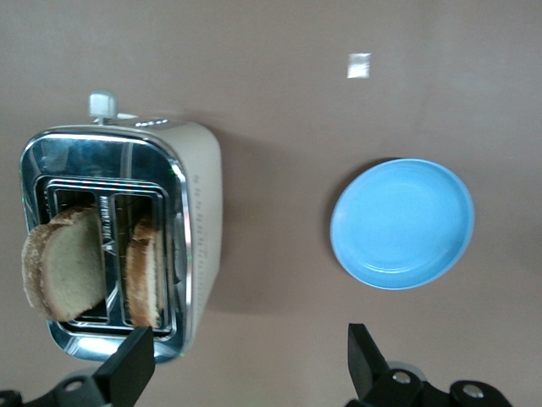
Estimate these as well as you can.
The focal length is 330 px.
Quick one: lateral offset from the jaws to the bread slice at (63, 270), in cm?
Around 17.5 centimeters left.

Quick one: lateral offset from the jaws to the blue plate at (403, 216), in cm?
Around 19.8 centimeters right.

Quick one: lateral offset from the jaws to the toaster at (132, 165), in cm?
Around 11.0 centimeters left.

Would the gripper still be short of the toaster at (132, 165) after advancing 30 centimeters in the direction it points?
nope

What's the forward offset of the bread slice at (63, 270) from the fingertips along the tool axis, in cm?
12.2 centimeters forward.

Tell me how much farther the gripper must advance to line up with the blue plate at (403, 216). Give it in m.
Roughly 0.314 meters.

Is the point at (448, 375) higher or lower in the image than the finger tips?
In the image, the point at (448, 375) appears lower than the finger tips.

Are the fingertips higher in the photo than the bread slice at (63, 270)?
Nope.

